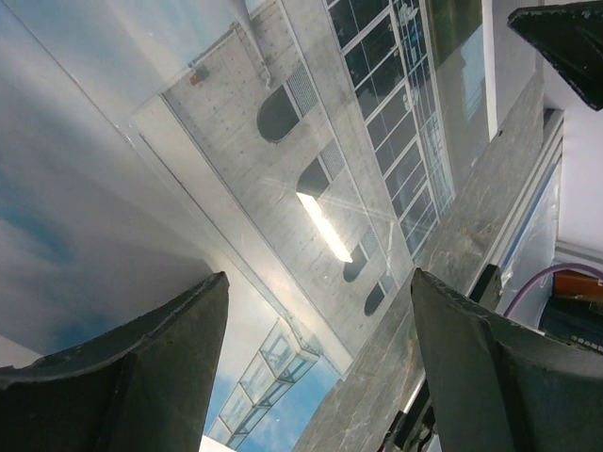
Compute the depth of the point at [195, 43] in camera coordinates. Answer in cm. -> I'd estimate 12.1 centimetres.
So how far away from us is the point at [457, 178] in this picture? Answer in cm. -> Estimated at 28.4 centimetres.
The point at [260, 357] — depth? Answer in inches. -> Estimated at 7.2 inches.
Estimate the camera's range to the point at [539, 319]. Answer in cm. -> Its depth is about 72.4 centimetres.
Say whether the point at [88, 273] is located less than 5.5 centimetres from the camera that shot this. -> nope
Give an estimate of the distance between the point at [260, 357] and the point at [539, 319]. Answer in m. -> Looks like 0.717 metres.
